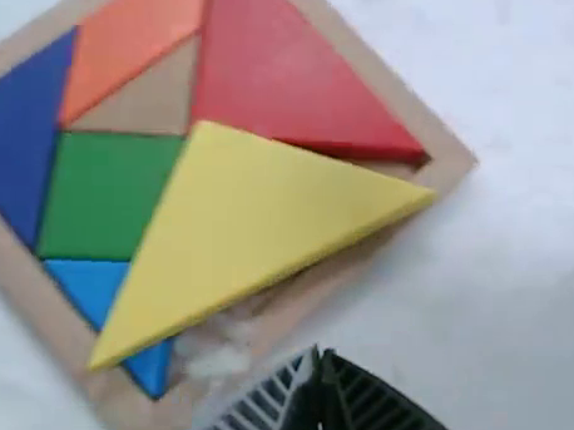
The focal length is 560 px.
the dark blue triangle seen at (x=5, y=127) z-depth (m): 0.163
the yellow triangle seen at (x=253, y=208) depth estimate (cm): 15.8
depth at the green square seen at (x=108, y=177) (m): 0.160
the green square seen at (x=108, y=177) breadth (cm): 3.0
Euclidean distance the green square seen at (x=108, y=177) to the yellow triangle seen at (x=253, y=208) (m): 0.042
